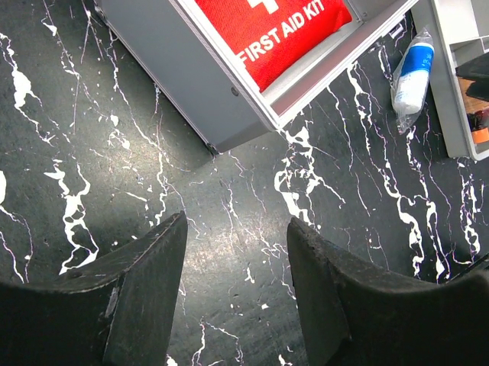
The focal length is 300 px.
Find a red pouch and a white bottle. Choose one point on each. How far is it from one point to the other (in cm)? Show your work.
Red pouch: at (269, 33), depth ~ 26.0 cm
White bottle: at (408, 103), depth ~ 34.4 cm
Offset in the image plane ~ 17.4 cm
Depth offset = 34.4 - 26.0 = 8.4 cm
Distance = sqrt(offset in the image plane**2 + depth offset**2) = sqrt(17.4**2 + 8.4**2) = 19.3 cm
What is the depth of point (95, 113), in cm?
24.1
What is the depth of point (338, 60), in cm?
19.9
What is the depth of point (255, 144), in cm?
29.3
